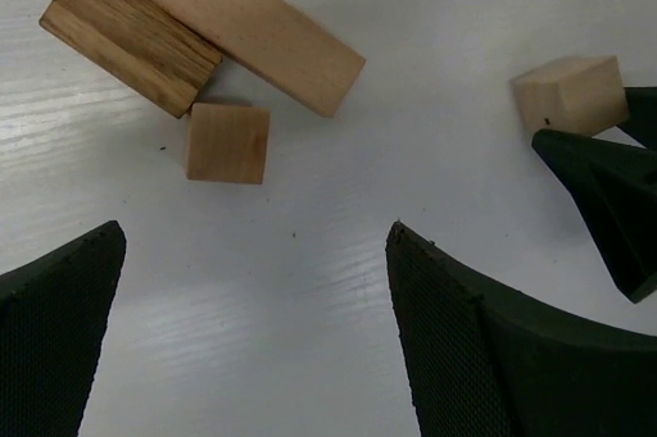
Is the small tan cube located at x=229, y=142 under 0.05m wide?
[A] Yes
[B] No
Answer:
A
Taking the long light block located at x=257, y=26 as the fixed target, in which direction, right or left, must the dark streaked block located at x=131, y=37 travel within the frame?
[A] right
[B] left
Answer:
A
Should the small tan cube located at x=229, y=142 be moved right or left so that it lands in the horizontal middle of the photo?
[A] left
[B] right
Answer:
B
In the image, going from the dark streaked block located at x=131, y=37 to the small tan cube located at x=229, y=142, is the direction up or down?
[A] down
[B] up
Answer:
A
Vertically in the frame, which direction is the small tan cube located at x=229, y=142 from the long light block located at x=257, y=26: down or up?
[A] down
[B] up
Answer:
A
